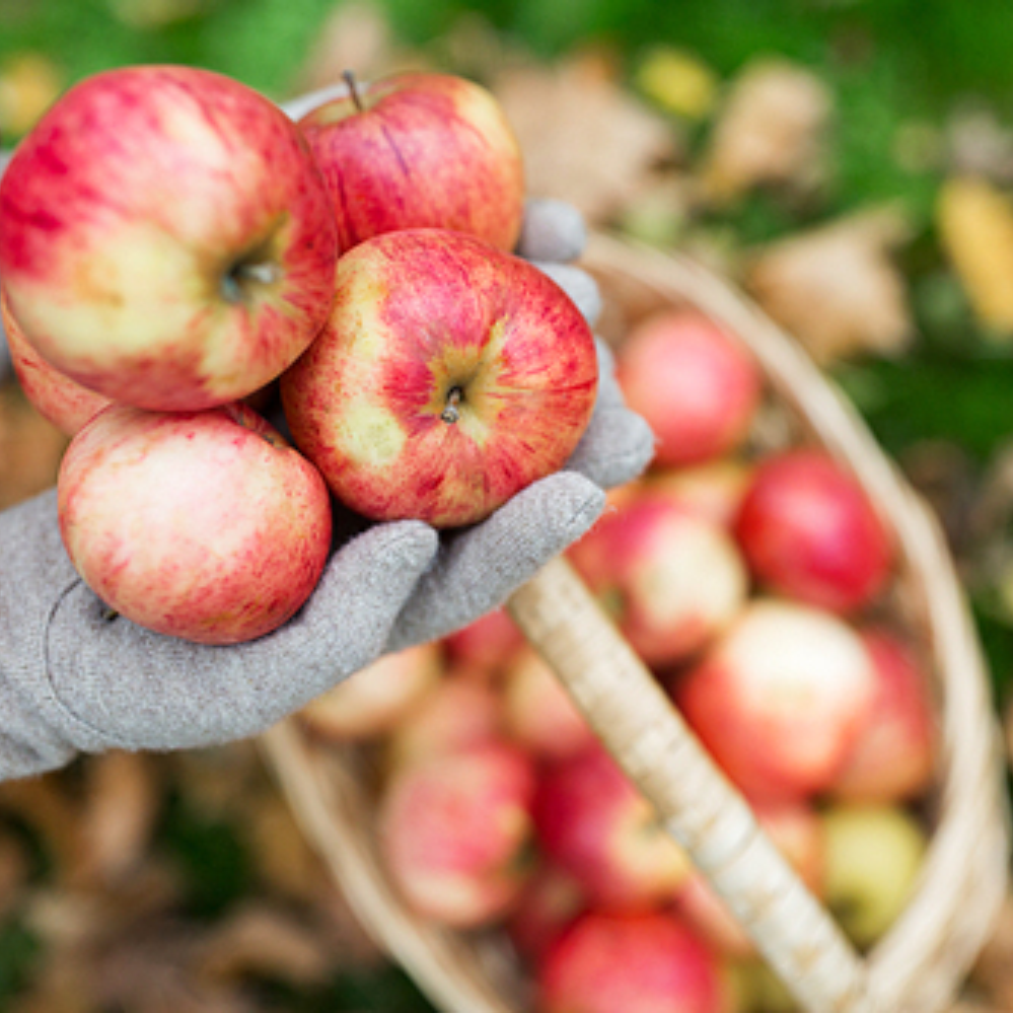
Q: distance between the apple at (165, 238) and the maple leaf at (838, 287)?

37.7 centimeters

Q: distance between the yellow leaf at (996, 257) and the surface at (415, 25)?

33.7 centimeters

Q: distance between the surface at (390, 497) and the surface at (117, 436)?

7.4 centimeters

